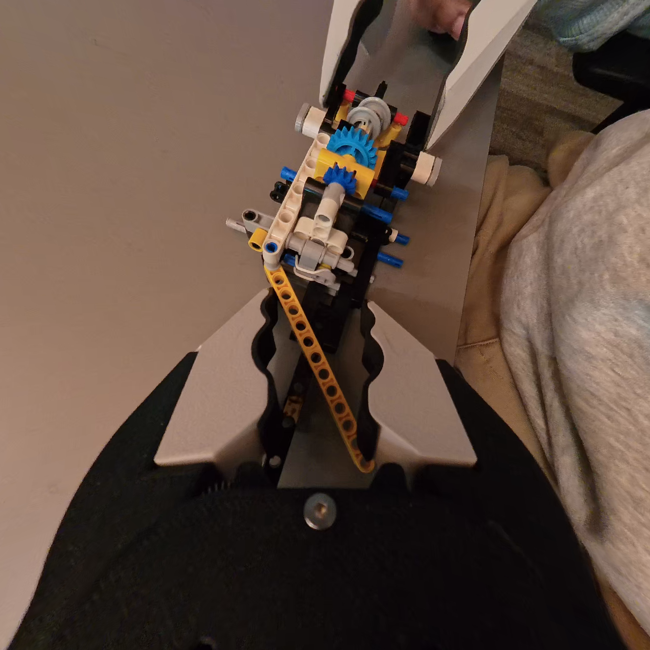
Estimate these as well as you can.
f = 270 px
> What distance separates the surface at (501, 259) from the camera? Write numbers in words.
Nineteen centimetres.
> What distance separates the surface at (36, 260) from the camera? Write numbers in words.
Fourteen centimetres.
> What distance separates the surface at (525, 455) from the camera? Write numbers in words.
Six centimetres.
